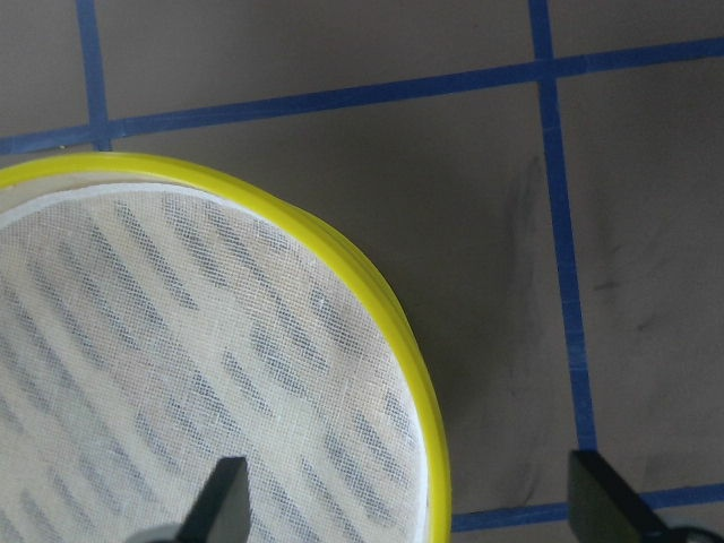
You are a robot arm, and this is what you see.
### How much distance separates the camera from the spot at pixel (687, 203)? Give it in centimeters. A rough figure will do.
28

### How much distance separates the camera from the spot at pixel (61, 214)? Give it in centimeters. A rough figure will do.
19

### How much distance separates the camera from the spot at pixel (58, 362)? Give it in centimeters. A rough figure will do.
20

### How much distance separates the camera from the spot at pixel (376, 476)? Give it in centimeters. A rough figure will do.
19

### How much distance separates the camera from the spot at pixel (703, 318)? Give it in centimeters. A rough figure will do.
28

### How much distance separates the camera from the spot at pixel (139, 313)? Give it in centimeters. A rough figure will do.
20

